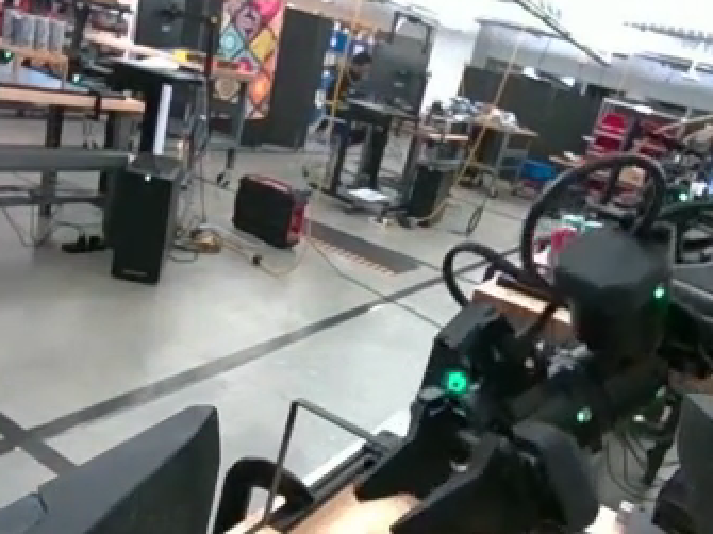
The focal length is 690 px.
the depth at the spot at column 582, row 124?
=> 5.63 meters
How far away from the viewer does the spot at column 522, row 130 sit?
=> 5.65 meters
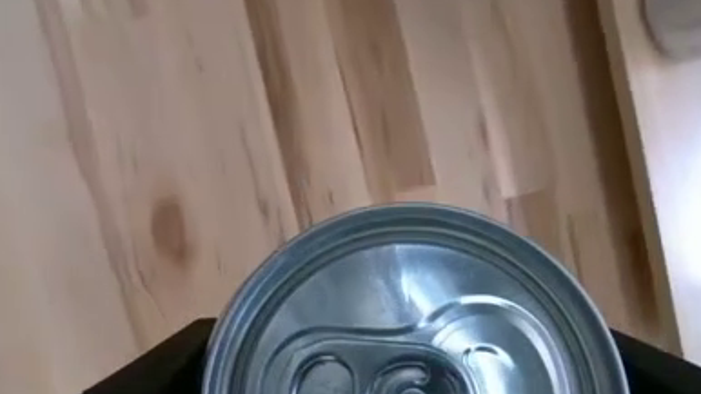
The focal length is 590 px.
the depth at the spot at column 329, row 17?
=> 0.34 meters
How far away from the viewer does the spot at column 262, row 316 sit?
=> 0.08 meters
